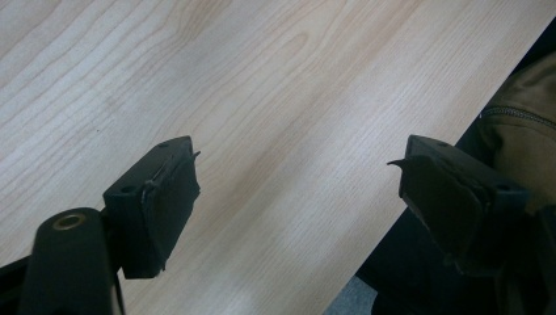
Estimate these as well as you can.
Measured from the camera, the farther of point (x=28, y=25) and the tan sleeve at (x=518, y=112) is the tan sleeve at (x=518, y=112).
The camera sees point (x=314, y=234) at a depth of 180 mm.
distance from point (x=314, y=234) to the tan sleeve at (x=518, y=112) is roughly 237 mm
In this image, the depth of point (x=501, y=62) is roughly 205 mm.
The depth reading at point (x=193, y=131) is 172 mm.
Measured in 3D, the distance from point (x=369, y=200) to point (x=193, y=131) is 120 mm.
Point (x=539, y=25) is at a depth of 210 mm.
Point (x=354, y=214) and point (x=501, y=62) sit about 156 mm from each other.
